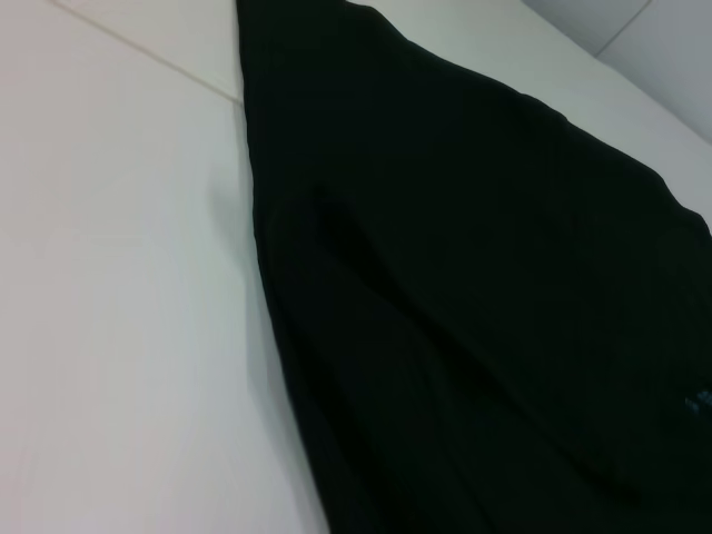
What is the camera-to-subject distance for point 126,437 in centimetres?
17.6

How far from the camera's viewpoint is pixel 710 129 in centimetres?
100.3

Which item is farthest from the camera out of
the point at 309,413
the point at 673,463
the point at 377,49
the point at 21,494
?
the point at 377,49

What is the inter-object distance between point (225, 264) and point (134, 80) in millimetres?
93

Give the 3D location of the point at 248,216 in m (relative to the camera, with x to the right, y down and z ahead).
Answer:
(-0.039, -0.021, 0.263)

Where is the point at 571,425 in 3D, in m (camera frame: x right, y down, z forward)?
(0.098, 0.068, 0.299)

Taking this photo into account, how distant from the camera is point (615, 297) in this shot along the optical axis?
0.41 metres

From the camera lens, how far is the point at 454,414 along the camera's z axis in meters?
0.25

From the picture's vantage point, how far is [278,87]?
1.099 ft

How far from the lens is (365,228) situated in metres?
0.29

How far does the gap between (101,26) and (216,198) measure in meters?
0.09

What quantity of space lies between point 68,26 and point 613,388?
298 mm

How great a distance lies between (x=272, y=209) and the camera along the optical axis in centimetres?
27.0

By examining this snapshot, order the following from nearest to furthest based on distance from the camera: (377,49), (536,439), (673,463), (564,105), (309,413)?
(309,413)
(536,439)
(673,463)
(377,49)
(564,105)

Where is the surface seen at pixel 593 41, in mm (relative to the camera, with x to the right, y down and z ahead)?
(334, -312, 933)

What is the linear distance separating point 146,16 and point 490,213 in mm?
208

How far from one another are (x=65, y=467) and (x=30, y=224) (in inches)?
2.98

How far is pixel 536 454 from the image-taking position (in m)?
0.27

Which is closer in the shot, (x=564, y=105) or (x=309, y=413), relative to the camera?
(x=309, y=413)

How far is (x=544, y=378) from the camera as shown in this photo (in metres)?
0.31

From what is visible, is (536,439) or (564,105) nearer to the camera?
(536,439)

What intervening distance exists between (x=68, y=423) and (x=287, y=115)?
19.5cm
